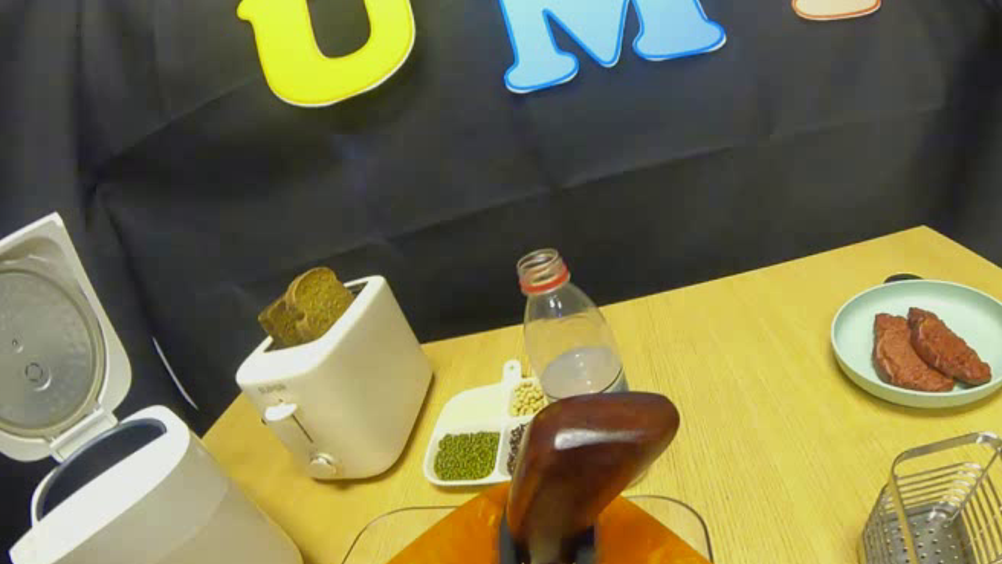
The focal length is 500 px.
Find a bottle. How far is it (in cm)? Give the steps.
Location: (568, 335)
Endpoints: (524, 335), (601, 315)
Size in the image = sqrt((601 - 524)**2 + (335 - 315)**2) = 80 px
Real size ~ 5.5 cm
Depth = focal length * real size / size in the image = 500 * 5.5 / 80 = 34.4 cm
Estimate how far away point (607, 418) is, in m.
0.082
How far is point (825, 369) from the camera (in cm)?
42.8
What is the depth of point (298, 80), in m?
0.708
